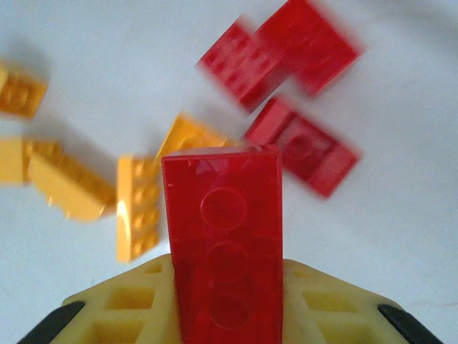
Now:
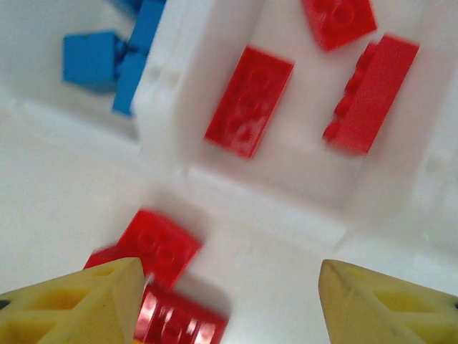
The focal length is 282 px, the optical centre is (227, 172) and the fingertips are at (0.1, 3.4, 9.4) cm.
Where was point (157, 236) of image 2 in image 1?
[310, 29]
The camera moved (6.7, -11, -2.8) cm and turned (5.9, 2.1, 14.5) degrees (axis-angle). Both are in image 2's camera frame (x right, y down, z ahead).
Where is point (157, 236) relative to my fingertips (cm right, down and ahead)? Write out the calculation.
In image 1: (310, 29)
Lens distortion: small
Without the rotation = (310, 29) rotated by (-5.9, -2.1, -14.5) degrees = (263, 51)
Disparity in y = 51 − 236 = -185 px
Pixels from centre = 51 − 172 = -121 px
Depth = (focal length × move down − pixels from centre × move ahead) ÷ disparity = (282 × (-11) − (-121) × (-2.8)) ÷ (-185) = (-3102 − 338.8) ÷ (-185) = -3440.8 ÷ (-185) = 18.6 cm
Right of the camera = (x − centre x) × depth ÷ focal length = (157 − 227) × 18.6 ÷ 282 = -4.6 cm
Down from the camera = (y − centre y) × depth ÷ focal length = (236 − 172) × 18.6 ÷ 282 = 4.2 cm
Offset = (right, down, depth) − fingertips = (-4.6, 4.2, 18.6) − (0.1, 3.4, 9.4) = (-4.7, 0.8, 9.2) cm
If I closed now, would that point be between the fingertips? no
